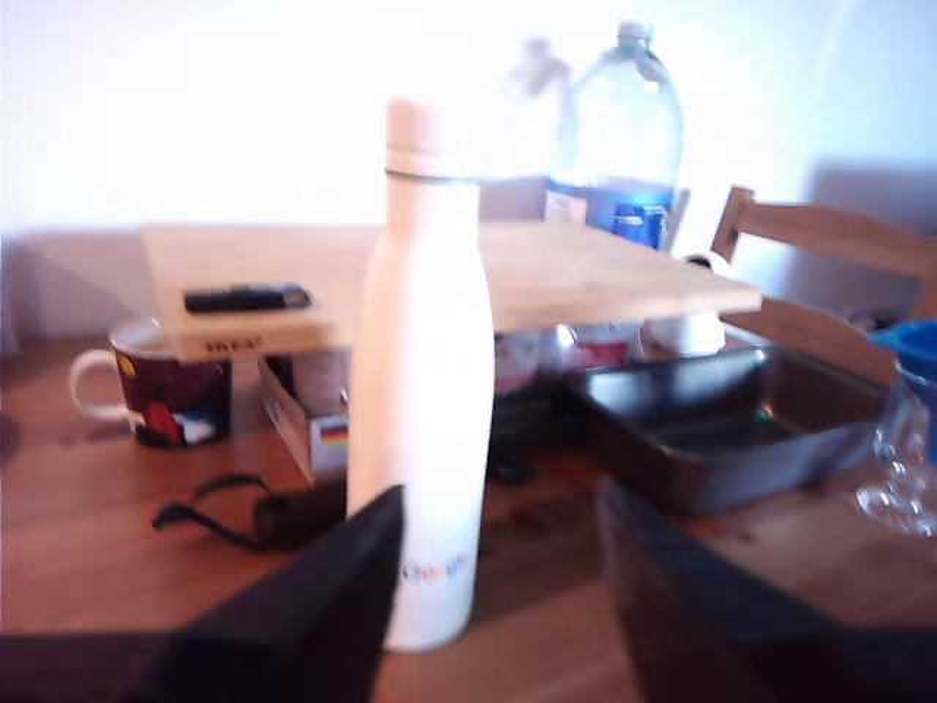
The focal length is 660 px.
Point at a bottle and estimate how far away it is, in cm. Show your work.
Pixel: (420, 384)
Edges: (352, 371), (492, 381)
Size in pixels = sqrt((492 - 352)^2 + (381 - 371)^2) = 140 px
Real size ≈ 6.5 cm
Depth = focal length * real size / size in pixels = 660 * 6.5 / 140 = 30.6 cm
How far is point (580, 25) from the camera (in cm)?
80.7
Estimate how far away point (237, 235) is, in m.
0.57
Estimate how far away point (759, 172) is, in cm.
103.3
